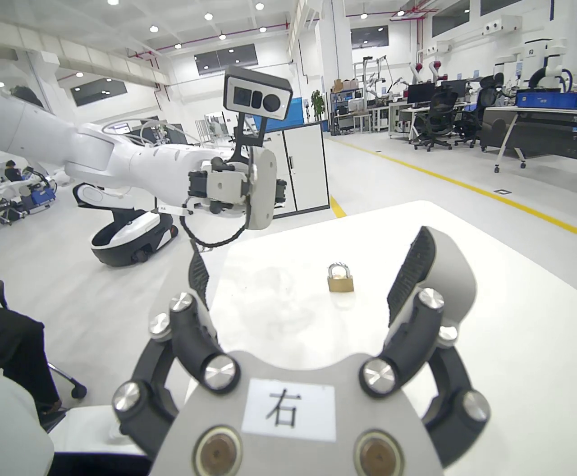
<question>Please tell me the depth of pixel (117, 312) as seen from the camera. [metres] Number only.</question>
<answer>1.51</answer>
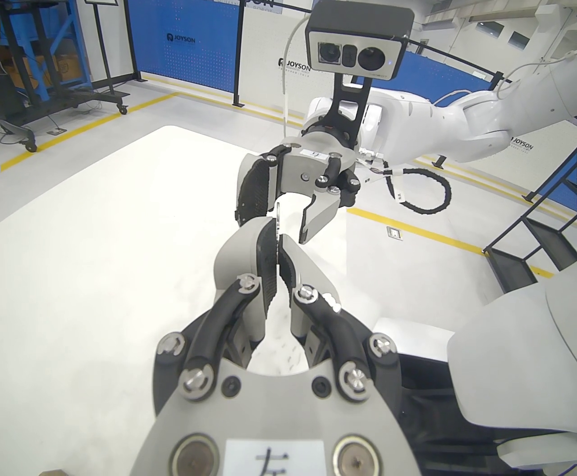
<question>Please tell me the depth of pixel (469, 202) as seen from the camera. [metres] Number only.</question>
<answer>2.57</answer>
